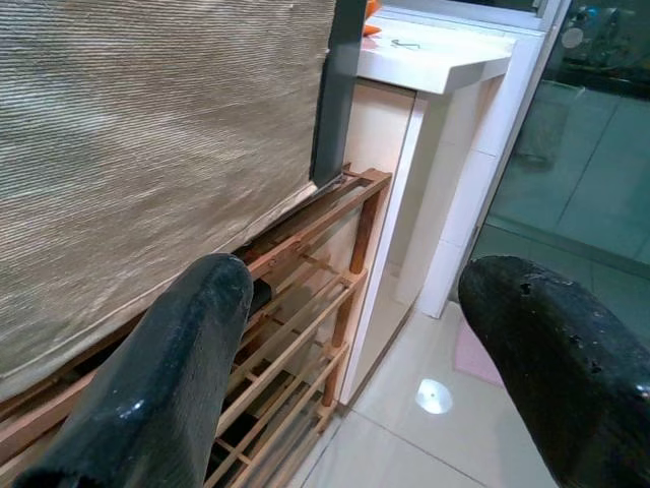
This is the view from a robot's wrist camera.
[request] For the point at (278, 255) and the point at (347, 414), whose distance to the camera is larger?
[reply] the point at (347, 414)
[request] For the point at (293, 392) and the point at (128, 270), whose distance to the camera is larger?
[reply] the point at (293, 392)
[request] For the point at (278, 204) and the point at (266, 444), whose distance to the camera is larger?
[reply] the point at (266, 444)
[request] Depth estimate for the point at (347, 72), please. Roughly is fine. Write numbers in words.
[reply] forty-five centimetres
[request] What is the direct line distance between the point at (278, 204) and the point at (347, 72)? Roughly is fine. Write numbers in words.
[reply] seventeen centimetres
